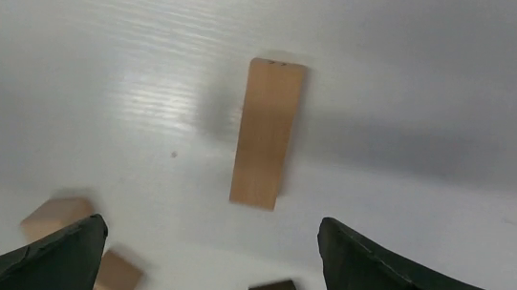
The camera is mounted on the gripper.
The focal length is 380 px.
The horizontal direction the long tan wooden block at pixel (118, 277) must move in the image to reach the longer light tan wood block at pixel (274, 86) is right.
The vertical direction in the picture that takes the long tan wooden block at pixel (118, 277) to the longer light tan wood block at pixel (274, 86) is up.
